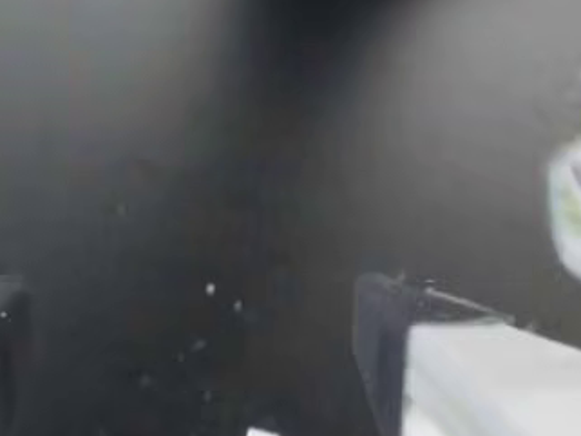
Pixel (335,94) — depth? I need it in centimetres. About 42.2 centimetres.
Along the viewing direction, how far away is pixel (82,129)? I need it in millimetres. 377 millimetres, roughly.
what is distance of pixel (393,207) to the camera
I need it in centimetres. Roughly 38.9 centimetres.
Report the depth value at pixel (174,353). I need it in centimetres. Approximately 32.5 centimetres.
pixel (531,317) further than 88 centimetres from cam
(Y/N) N.
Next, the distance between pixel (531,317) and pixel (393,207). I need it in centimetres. 5.8 centimetres or so.
